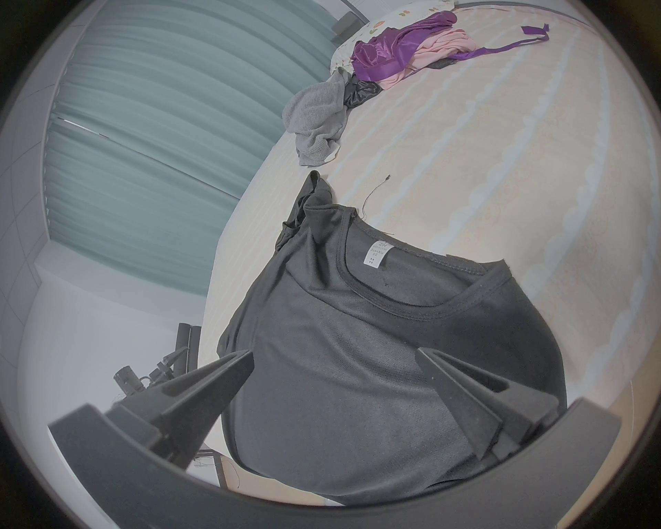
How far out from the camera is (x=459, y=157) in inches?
5.49

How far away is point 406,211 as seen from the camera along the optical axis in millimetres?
172

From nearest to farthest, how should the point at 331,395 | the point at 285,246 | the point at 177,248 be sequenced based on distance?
the point at 331,395 → the point at 285,246 → the point at 177,248

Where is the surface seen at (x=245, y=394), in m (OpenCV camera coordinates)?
(-0.169, 0.259, 0.288)

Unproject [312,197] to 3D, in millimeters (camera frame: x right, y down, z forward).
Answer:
(-25, -97, 247)

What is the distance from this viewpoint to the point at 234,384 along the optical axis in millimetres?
70

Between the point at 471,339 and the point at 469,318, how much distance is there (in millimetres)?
14

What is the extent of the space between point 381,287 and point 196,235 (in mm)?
2029

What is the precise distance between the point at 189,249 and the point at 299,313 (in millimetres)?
2082

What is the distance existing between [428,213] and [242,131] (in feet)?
5.082

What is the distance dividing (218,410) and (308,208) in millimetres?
228

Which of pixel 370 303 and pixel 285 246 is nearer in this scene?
pixel 370 303

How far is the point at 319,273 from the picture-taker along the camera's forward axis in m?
0.226

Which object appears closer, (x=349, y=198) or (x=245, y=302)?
(x=349, y=198)

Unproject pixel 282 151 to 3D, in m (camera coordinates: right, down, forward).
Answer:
(-0.219, -0.523, 0.721)

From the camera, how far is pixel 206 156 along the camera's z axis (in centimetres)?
111.6

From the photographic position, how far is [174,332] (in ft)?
5.980

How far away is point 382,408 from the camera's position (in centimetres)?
12.0

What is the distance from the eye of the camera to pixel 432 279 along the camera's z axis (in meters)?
0.133

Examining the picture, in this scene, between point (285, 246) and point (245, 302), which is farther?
point (245, 302)

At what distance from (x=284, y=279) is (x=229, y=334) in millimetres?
274

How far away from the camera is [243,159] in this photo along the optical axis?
1.242 metres

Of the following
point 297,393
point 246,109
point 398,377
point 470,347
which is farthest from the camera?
point 246,109
